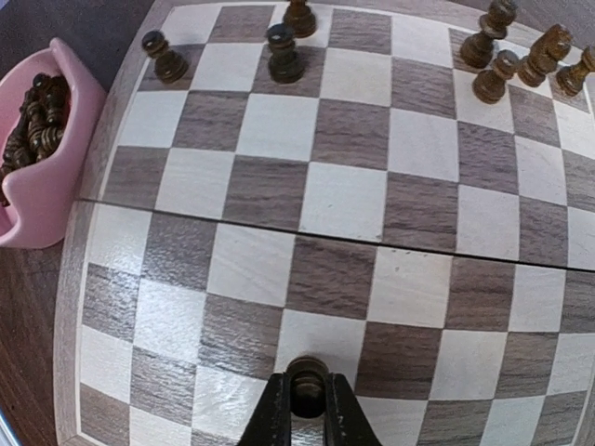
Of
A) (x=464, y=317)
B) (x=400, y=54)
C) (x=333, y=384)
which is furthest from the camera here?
(x=400, y=54)

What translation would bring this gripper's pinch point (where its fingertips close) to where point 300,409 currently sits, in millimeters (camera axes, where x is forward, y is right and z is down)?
(-10, -2, 1)

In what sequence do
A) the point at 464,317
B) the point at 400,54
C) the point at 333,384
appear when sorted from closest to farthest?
the point at 333,384 < the point at 464,317 < the point at 400,54

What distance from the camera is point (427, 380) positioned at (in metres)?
0.104

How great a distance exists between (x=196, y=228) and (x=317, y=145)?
2.29 inches

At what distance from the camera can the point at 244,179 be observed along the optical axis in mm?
122

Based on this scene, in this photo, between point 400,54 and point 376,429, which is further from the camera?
point 400,54

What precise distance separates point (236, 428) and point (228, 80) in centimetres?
15.0

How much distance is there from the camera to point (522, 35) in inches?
5.15

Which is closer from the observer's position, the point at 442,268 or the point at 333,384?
the point at 333,384

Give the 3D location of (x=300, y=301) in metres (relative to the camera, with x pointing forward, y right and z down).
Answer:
(0.113, 0.000, 0.030)

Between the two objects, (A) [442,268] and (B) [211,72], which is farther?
(B) [211,72]

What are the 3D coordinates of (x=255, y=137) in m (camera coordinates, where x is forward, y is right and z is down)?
(0.126, -0.019, -0.034)

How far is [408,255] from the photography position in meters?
0.113

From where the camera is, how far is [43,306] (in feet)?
0.473

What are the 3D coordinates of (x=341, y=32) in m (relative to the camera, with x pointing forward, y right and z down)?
(0.134, 0.019, -0.092)

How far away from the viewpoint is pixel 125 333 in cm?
11.4

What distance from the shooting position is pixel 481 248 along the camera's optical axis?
0.366 feet

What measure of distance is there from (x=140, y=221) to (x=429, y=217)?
11.8 cm

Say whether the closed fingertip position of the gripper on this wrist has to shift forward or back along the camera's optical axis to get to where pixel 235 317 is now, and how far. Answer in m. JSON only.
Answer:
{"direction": "forward", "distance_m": 0.021}

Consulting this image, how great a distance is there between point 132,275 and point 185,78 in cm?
9.4

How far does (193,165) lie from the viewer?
12.5cm

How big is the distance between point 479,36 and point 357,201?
0.099m

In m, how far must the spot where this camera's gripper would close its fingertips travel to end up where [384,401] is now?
0.035

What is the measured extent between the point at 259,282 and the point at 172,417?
0.072 meters

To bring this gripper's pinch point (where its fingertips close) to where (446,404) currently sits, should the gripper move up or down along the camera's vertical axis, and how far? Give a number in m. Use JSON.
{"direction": "down", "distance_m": 0.019}

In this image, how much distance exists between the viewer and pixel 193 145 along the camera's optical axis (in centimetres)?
12.7
